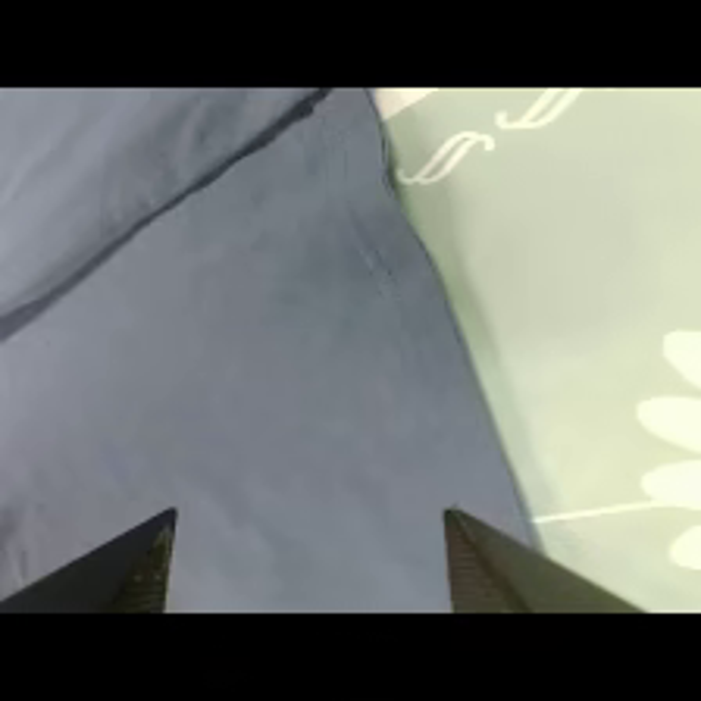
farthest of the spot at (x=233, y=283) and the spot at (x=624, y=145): The spot at (x=233, y=283).
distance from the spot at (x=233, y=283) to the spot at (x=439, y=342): 9 centimeters.
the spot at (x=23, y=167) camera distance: 34 centimeters.
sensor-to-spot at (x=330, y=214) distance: 25 centimeters.
